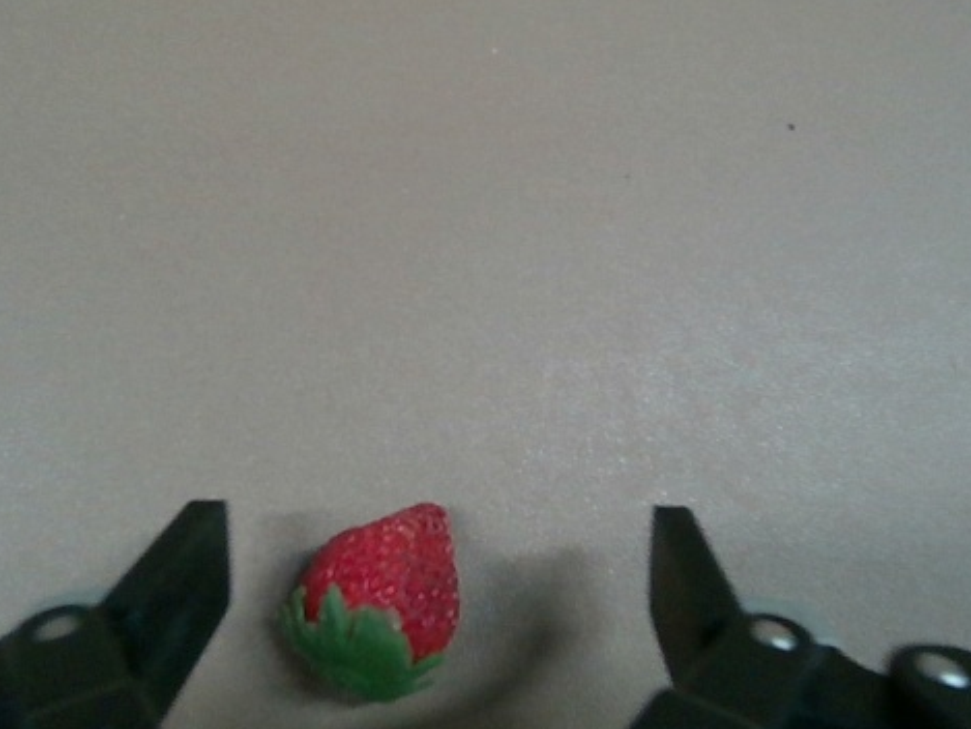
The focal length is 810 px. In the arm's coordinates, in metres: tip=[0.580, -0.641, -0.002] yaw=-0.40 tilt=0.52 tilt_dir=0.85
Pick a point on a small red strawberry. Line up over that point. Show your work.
Small red strawberry: pixel (371, 609)
Where the gripper would land: (440, 558)
Error right in the picture ≈ -0.015 m
Error up in the picture ≈ -0.008 m
Picture right, in the arm's axes = (cos(yaw), sin(yaw)) = (cos(-0.40), sin(-0.40)) = (0.921, -0.389)
Picture up, in the arm's axes = (-sin(yaw), cos(yaw)) = (0.389, 0.921)
Move = error right · picture right + error up · picture up = -0.015 · (0.921, -0.389) + (-0.008) · (0.389, 0.921) = (-0.017, -0.002) m
Target = tip + move = (0.580, -0.641) + (-0.017, -0.002) = (0.563, -0.643) m
Distance to move = √((-0.017)² + (-0.002)²) = 0.017 m
Already lined up (within 0.02 m)? 0.017 < 0.02, so yes
